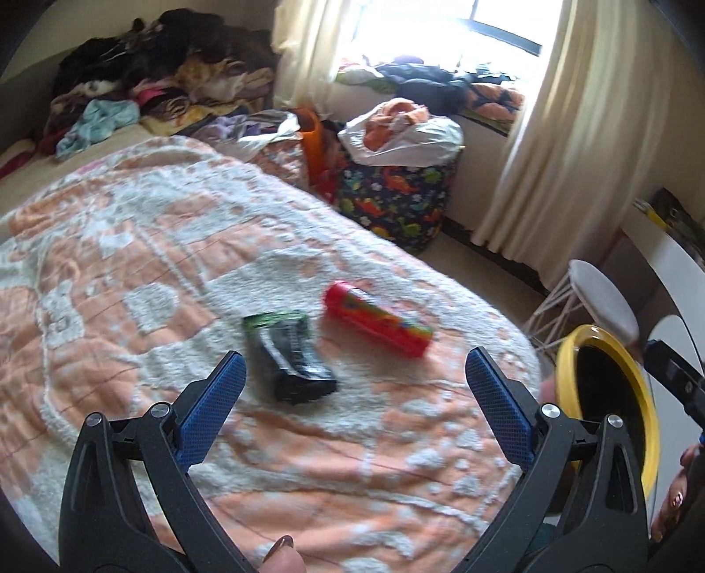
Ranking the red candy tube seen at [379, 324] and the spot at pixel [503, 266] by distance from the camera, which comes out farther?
the spot at pixel [503, 266]
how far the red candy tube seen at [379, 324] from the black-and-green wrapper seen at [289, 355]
roughly 2.9in
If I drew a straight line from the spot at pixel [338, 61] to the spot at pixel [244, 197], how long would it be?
roughly 56.5in
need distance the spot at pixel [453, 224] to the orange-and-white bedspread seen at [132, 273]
roughly 55.9in
